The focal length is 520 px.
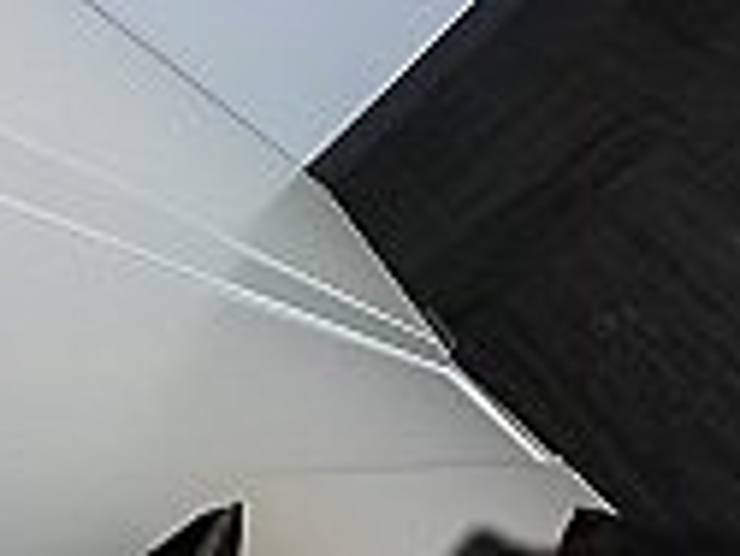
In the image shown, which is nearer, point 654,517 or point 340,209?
point 654,517

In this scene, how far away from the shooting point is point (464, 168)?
119.4 cm

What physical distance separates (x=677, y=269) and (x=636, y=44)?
1.583ft

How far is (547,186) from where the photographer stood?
1094mm

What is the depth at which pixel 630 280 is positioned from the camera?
97.1cm

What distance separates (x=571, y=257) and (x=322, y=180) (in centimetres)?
65.4

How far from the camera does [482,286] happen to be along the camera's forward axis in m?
1.088

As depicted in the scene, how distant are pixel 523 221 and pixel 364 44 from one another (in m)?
0.539

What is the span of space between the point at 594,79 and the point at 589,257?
0.388 m

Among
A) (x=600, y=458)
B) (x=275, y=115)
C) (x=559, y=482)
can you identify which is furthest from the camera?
(x=275, y=115)

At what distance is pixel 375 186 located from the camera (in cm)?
129.4

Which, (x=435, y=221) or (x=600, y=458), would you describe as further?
(x=435, y=221)

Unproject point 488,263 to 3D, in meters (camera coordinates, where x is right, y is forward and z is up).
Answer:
(0.241, 1.099, 0.030)

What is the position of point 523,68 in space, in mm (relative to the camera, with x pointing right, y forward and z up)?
(341, 1202, 471)

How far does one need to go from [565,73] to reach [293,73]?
1.922 feet

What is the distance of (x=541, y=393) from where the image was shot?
0.979 meters

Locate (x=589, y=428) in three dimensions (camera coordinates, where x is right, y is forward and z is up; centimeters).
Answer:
(37.4, 92.9, -26.1)

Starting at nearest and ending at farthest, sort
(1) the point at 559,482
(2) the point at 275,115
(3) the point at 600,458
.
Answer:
(1) the point at 559,482 < (3) the point at 600,458 < (2) the point at 275,115

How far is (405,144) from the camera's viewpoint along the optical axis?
4.231 feet

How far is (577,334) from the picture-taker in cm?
98.2

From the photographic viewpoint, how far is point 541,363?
3.262 feet

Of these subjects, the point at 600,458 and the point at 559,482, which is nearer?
the point at 559,482

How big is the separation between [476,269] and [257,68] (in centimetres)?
62.9
